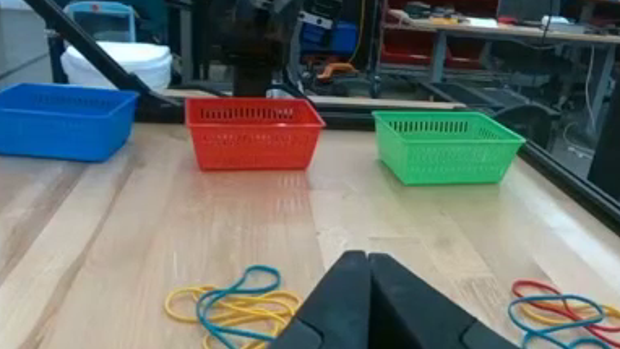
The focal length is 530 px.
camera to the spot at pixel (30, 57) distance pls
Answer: The range from the camera to the spot at pixel (30, 57) is 392.8 centimetres.
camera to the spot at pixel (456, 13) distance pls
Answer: The range from the camera to the spot at pixel (456, 13) is 361.9 centimetres.
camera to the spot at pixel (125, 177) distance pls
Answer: The range from the camera to the spot at pixel (125, 177) is 55.4 centimetres.
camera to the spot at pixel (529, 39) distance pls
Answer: The range from the camera to the spot at pixel (529, 39) is 310.2 centimetres.
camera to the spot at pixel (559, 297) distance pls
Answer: The range from the camera to the spot at pixel (559, 297) is 40.0 centimetres.
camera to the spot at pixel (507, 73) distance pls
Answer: The range from the camera to the spot at pixel (507, 73) is 345.4 centimetres.
